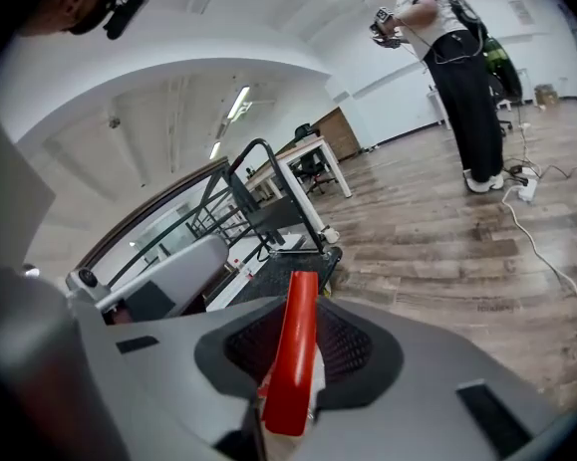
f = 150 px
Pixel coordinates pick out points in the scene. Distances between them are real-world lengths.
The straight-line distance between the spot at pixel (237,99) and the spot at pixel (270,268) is 14 feet.
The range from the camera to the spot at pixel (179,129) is 11 feet.
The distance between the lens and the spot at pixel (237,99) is 10 feet.
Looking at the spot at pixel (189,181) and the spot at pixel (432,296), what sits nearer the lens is the spot at pixel (432,296).
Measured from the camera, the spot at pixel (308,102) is 11 feet away.
